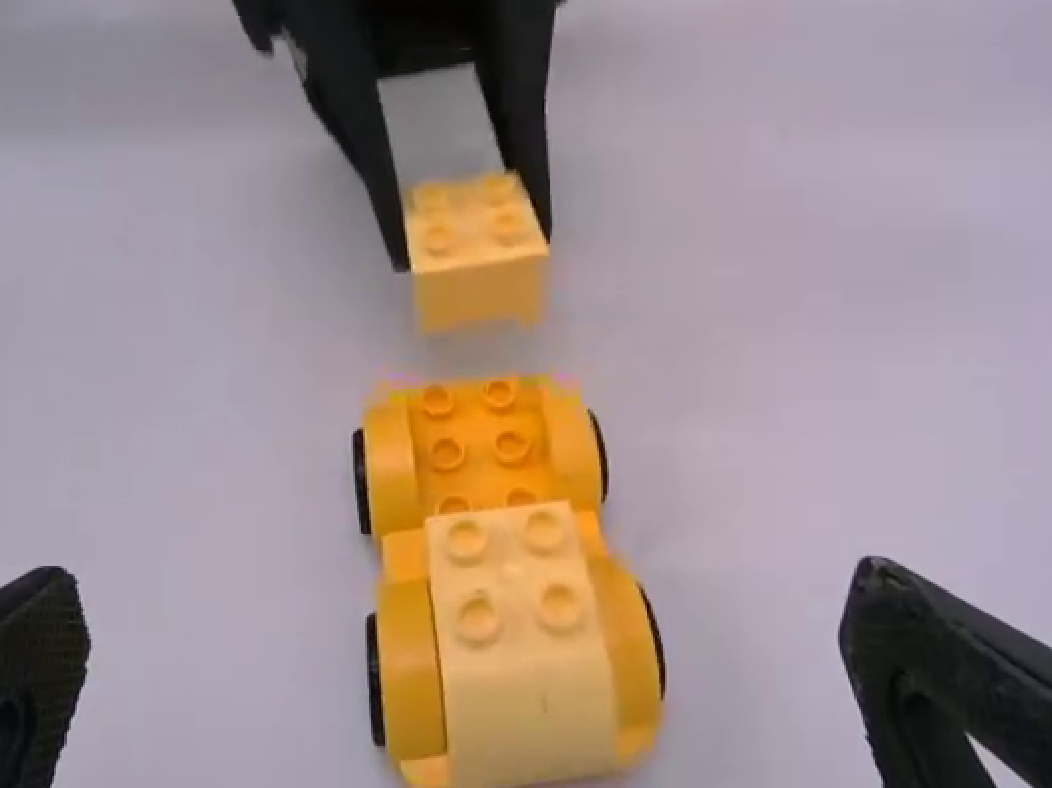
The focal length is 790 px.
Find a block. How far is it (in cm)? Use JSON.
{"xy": [478, 246], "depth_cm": 18.5}
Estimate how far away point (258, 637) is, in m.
0.187
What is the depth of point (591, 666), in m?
0.147
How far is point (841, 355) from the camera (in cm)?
24.3
